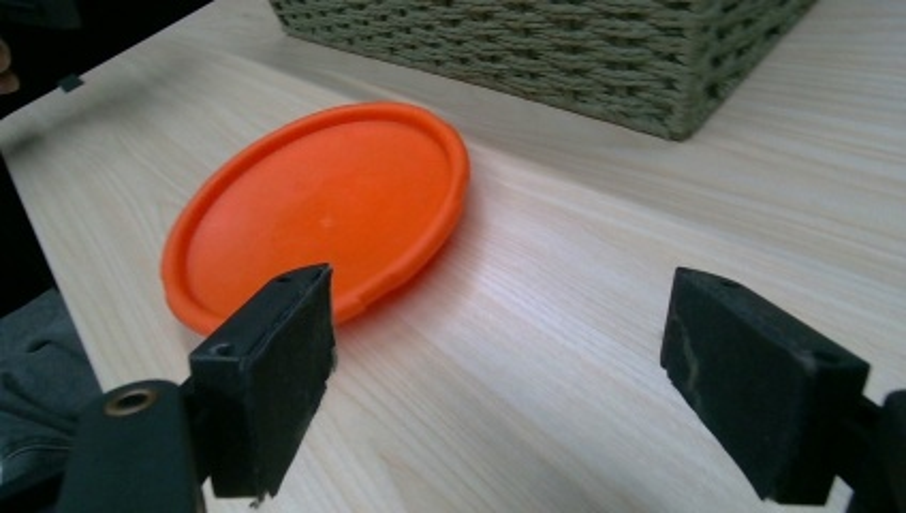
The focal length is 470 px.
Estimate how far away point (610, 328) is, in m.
0.16
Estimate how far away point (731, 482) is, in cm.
12.2
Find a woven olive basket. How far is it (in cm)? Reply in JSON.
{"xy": [637, 63], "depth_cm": 19.5}
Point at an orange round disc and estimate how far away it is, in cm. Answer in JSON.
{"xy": [338, 195], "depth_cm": 23.1}
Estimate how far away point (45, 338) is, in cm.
36.4
